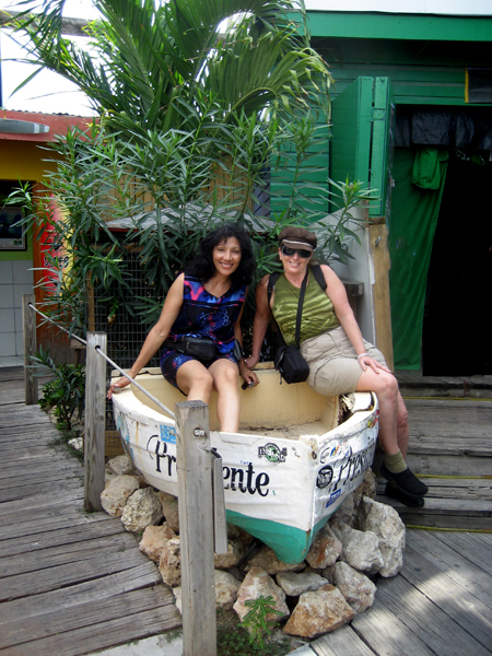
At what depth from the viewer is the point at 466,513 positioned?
3.39 meters

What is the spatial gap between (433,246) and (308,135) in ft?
10.5

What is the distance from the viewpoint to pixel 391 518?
3.08m

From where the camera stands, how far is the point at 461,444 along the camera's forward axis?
3.97m

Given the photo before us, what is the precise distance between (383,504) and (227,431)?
3.32 ft

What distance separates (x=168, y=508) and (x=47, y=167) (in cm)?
557

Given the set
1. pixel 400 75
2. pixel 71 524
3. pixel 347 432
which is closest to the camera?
pixel 347 432

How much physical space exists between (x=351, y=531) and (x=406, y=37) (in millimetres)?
4291

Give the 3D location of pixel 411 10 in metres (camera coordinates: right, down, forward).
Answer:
(1.47, -2.82, 5.01)

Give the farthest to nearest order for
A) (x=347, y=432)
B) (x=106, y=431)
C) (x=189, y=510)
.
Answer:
(x=106, y=431) → (x=347, y=432) → (x=189, y=510)

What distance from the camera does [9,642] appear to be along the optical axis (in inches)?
91.9

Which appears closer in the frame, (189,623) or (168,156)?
(189,623)

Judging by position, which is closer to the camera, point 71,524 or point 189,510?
point 189,510

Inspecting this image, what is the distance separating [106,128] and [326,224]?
1.94 metres

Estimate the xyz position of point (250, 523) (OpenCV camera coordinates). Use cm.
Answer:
(2, 91, 262)

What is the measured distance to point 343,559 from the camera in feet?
9.38

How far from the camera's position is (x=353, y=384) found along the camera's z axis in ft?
10.9

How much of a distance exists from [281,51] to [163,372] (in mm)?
2655

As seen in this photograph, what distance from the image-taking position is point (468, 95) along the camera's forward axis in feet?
17.5

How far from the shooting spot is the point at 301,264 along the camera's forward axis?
3486mm

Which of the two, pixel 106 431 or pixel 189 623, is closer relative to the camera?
pixel 189 623

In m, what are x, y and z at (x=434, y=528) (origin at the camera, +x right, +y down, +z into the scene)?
(1.14, 1.21, 3.40)

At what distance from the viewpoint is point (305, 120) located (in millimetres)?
4258
